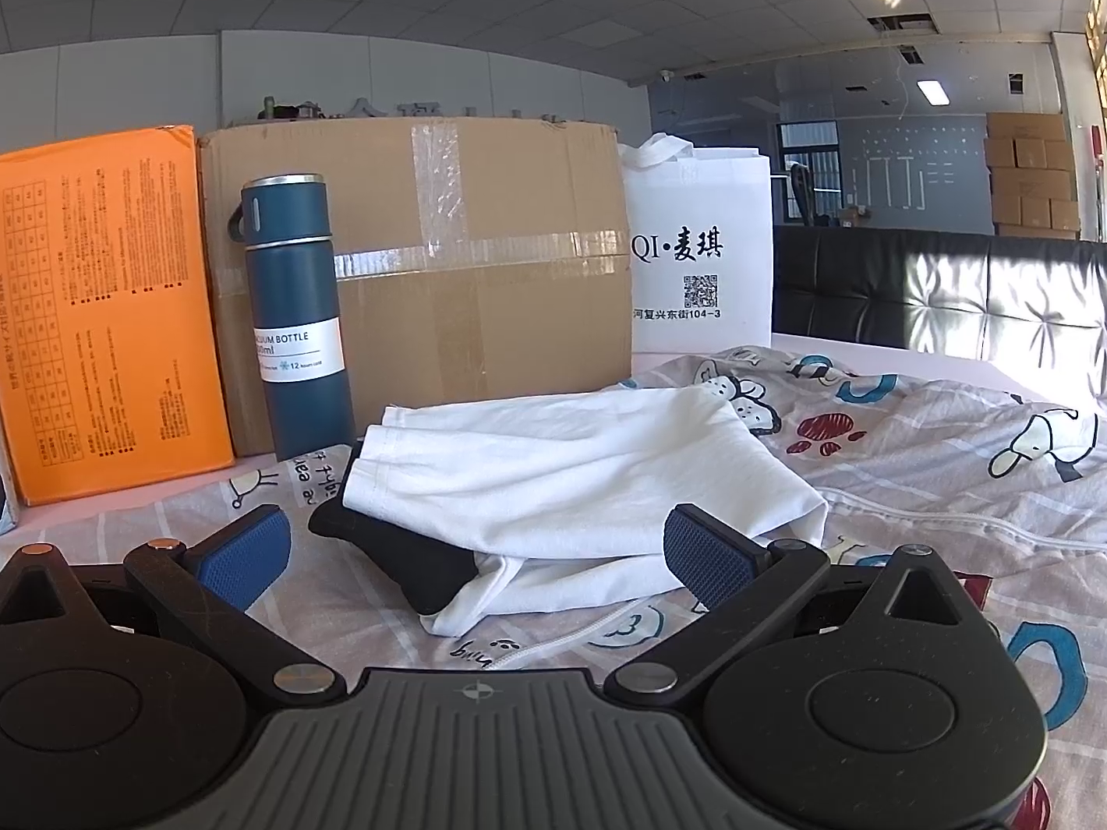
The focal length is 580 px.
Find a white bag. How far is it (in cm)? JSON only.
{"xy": [700, 249], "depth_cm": 65.9}
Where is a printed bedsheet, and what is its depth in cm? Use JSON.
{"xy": [961, 444], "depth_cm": 26.1}
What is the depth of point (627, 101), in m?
5.546
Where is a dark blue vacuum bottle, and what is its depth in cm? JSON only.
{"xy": [295, 312], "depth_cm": 39.0}
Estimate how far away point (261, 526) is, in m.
0.108
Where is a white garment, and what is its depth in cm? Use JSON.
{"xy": [571, 467], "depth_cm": 30.5}
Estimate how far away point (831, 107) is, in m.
4.755
